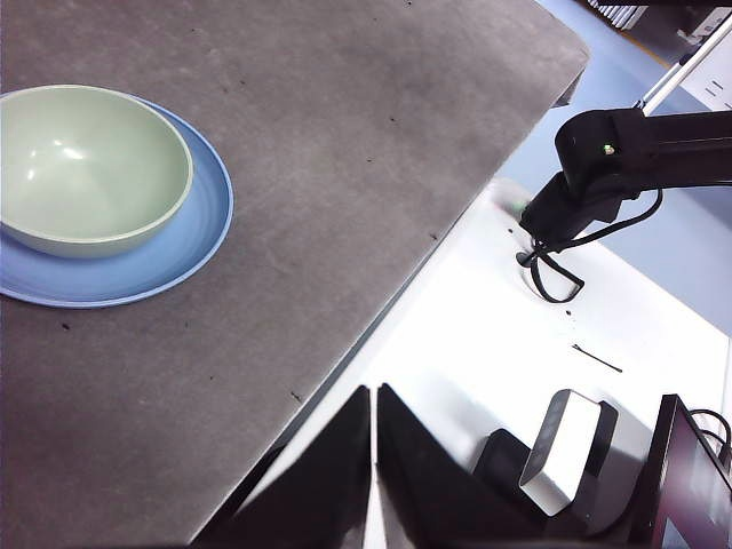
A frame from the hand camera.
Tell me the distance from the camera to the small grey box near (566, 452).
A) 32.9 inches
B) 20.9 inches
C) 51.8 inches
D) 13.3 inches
D
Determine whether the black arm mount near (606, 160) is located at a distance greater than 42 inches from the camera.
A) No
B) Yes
A
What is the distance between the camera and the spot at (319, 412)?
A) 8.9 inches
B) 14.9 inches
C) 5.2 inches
B
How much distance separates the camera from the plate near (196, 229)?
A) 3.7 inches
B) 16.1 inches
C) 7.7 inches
B
